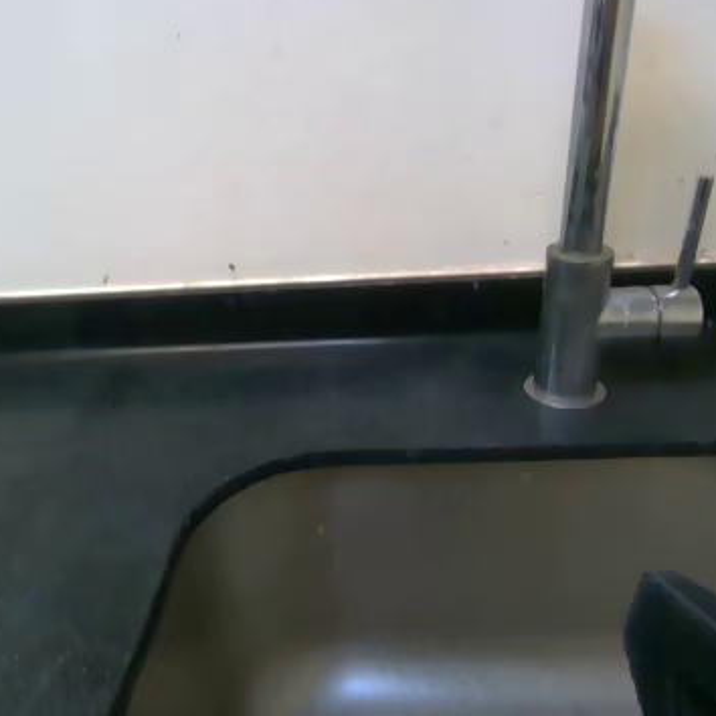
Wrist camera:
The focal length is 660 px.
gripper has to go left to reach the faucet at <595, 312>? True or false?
False.
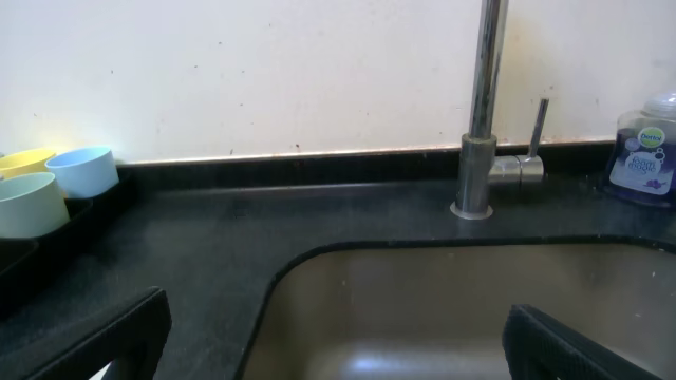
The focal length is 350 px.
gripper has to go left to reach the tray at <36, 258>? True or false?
True.
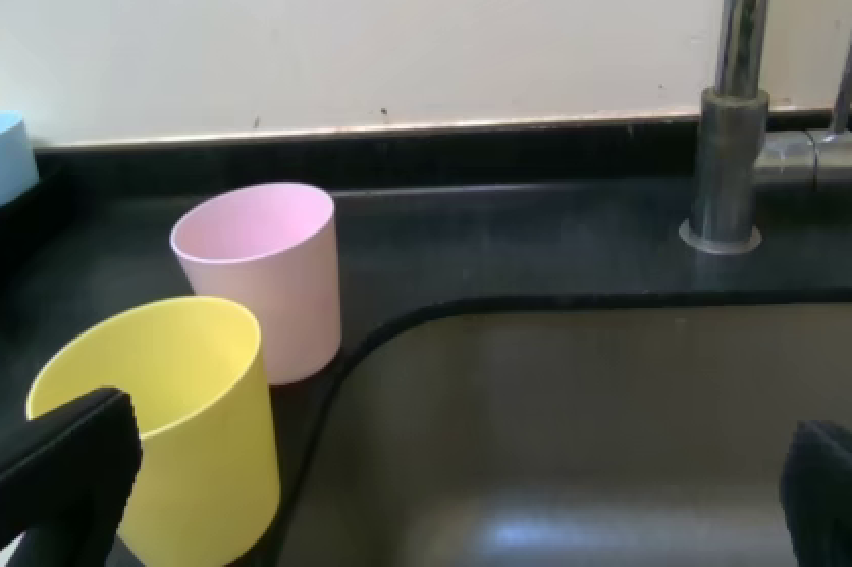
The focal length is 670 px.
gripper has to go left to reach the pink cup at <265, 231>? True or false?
True.
